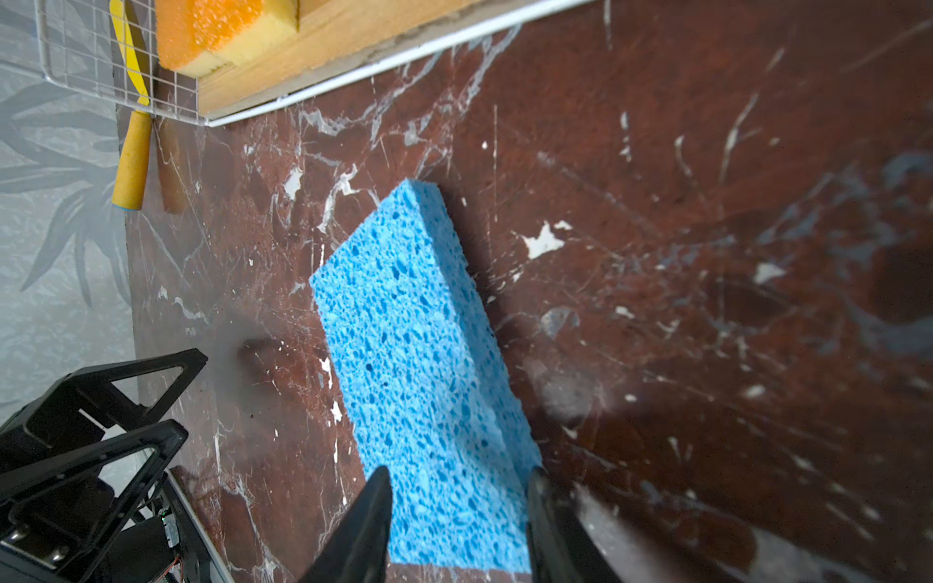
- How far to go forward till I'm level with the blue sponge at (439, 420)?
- I'd say 1.9 cm.
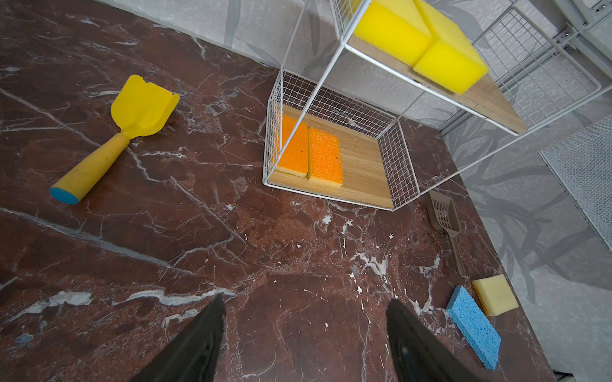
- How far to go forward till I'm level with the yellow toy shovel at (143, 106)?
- I'd say 28.2 cm.
